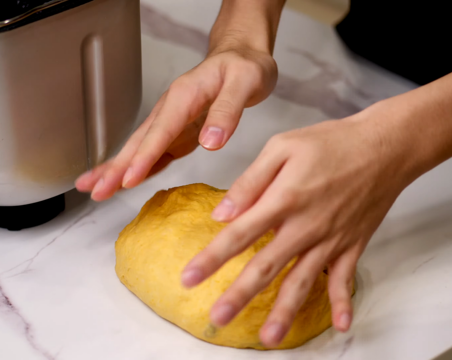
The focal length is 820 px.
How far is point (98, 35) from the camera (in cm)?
58.1
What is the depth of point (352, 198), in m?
0.535
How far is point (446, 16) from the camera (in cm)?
78.9
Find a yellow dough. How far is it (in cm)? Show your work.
Location: (175, 249)
Endpoints: (129, 223), (310, 337)
Size in pixels = sqrt((310 - 129)**2 + (337 - 223)**2) = 214 px
Real size ~ 15.0 cm
Depth = focal length * real size / size in pixels = 820 * 15.0 / 214 = 57.5 cm
